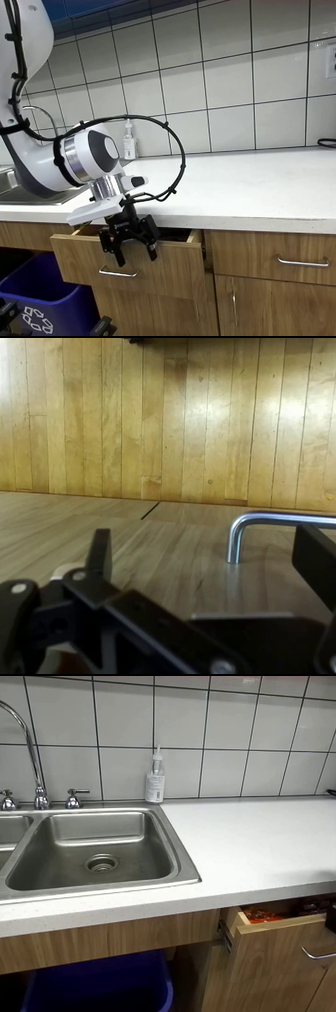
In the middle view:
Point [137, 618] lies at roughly 8.4cm from the camera.
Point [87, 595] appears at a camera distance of 9.8cm.
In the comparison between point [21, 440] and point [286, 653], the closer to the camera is point [286, 653].
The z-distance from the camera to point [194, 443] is 91.0cm.
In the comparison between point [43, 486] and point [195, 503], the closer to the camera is point [195, 503].
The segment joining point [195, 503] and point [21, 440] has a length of 56.0cm.
